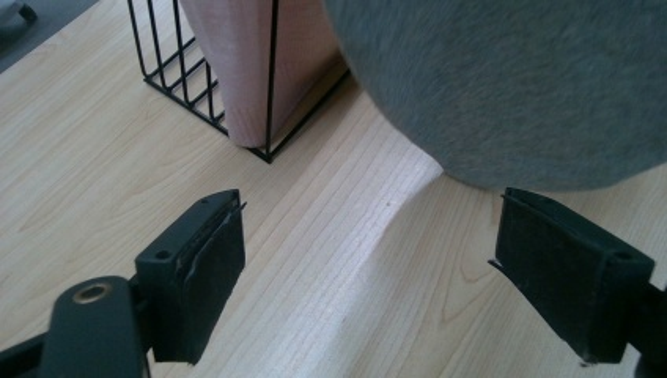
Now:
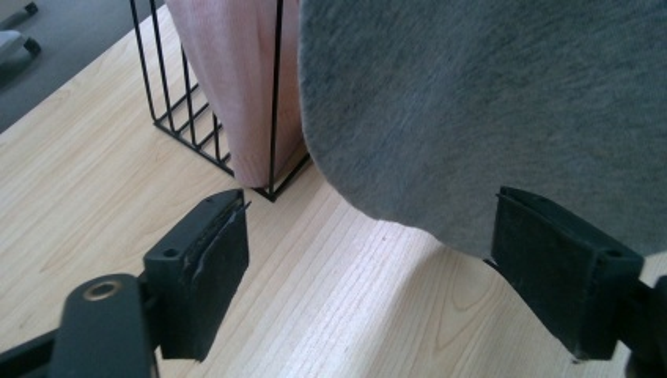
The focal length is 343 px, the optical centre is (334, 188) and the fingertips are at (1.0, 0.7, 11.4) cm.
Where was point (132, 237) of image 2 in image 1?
[118, 197]
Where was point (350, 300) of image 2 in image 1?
[349, 267]
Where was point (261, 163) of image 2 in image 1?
[258, 122]
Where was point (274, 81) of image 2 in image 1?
[272, 36]
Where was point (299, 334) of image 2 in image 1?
[294, 302]
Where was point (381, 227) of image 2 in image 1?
[386, 192]
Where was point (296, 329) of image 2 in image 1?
[290, 297]
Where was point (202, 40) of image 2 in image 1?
out of view
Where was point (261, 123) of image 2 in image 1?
[258, 81]
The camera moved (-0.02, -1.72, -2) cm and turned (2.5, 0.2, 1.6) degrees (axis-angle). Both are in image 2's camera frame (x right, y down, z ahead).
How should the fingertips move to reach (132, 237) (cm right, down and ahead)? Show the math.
In image 1: (118, 197)
Lens distortion: small
Without the rotation = (118, 197) rotated by (-2.5, -0.2, -1.6) degrees = (116, 218)
Disparity in y = 218 - 237 = -19 px
Pixels from centre = 218 - 188 = 30 px
Depth = (focal length * move down - pixels from centre * move ahead) / disparity = (343 * (-1.72) - 30 * (-2)) / (-19) = (-589.96 - (-60)) / (-19) = -529.96 / (-19) = 27.9 cm
Right of the camera = (x - centre x) * depth / focal length = (132 - 334) * 27.9 / 343 = -16.4 cm
Down from the camera = (y - centre y) * depth / focal length = (237 - 188) * 27.9 / 343 = 4.0 cm
From the fingertips = (right, down, depth) - fingertips = (-16.4, 4.0, 27.9) - (1.0, 0.7, 11.4) = (-17.4, 3.3, 16.5) cm
Between the fingers? no
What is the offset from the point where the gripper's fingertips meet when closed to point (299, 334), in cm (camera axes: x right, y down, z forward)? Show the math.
In image 1: (294, 302)
Lens distortion: small
Without the rotation = (294, 302) rotated by (-2.5, -0.2, -1.6) degrees = (296, 320)
Disparity in y = 320 - 334 = -14 px
Pixels from centre = 320 - 188 = 132 px
Depth = (focal length * move down - pixels from centre * move ahead) / disparity = (343 * (-1.72) - 132 * (-2)) / (-14) = (-589.96 - (-264)) / (-14) = -325.96 / (-14) = 23.3 cm
Right of the camera = (x - centre x) * depth / focal length = (299 - 334) * 23.3 / 343 = -2.4 cm
Down from the camera = (y - centre y) * depth / focal length = (334 - 188) * 23.3 / 343 = 9.9 cm
From the fingertips = (right, down, depth) - fingertips = (-2.4, 9.9, 23.3) - (1.0, 0.7, 11.4) = (-3.4, 9.2, 11.9) cm
Between the fingers? no
